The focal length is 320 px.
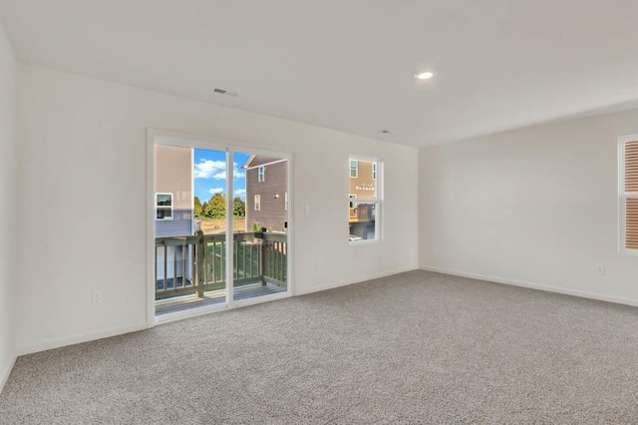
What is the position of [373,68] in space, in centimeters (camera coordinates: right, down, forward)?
(48, -127, 281)

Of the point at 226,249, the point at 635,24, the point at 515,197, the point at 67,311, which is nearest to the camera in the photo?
the point at 635,24

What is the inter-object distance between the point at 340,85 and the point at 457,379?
9.04 ft

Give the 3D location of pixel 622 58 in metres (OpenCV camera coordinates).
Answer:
(2.46, -1.25, 2.58)

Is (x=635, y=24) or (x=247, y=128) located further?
(x=247, y=128)

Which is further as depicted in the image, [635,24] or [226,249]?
[226,249]

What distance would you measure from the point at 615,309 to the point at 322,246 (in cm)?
374

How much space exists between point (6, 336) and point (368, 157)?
4905 millimetres

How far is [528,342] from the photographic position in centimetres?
295

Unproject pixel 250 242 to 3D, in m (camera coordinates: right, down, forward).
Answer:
(-0.92, 0.41, 4.30)

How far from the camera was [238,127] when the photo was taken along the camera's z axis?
158 inches

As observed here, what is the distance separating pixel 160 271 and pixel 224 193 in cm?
120

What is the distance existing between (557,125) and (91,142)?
5.86 metres

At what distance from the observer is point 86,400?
207 cm

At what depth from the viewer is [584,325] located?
3.37 m

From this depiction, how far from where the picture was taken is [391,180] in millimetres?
5949

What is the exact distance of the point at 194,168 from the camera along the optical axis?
12.3 feet

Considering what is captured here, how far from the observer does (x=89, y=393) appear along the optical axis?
2.14 meters

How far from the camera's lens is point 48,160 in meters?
2.81

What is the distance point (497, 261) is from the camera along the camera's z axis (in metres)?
5.32

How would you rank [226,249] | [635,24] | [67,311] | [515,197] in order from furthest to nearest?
1. [515,197]
2. [226,249]
3. [67,311]
4. [635,24]

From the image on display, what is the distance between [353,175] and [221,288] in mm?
2789

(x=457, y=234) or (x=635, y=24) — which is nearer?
(x=635, y=24)
